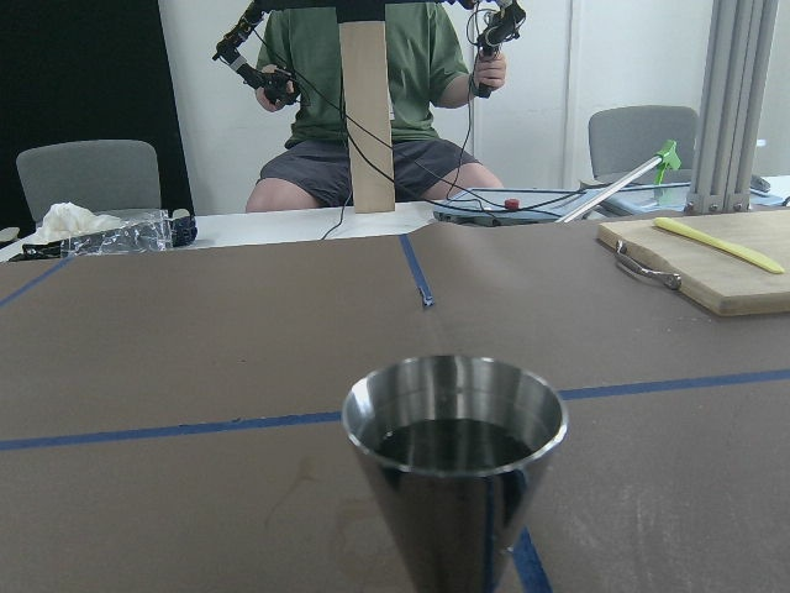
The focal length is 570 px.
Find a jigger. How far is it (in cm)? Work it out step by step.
Position in the image: (453, 435)
Edges: (428, 357), (511, 545)
Size in pixels = √((511 - 428)² + (545 - 357)²) = 206 px
Actual size ≈ 4.5 cm
Depth = focal length × actual size / size in pixels = 570 × 4.5 / 206 = 12.5 cm
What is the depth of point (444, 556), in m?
0.12
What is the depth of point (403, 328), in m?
0.45
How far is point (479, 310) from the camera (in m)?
0.47
